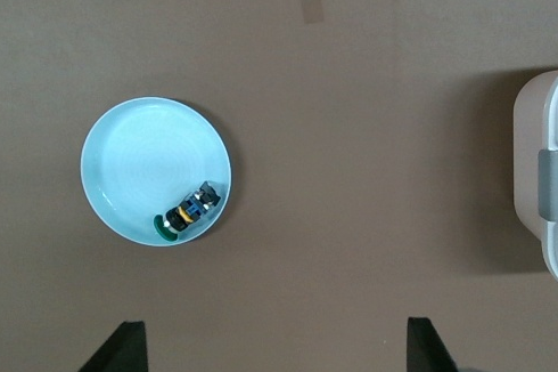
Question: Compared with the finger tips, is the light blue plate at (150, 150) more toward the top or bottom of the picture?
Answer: top

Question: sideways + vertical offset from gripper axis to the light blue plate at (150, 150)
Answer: 18 centimetres to the left, 4 centimetres up

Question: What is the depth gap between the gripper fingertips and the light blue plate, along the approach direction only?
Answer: 39 centimetres

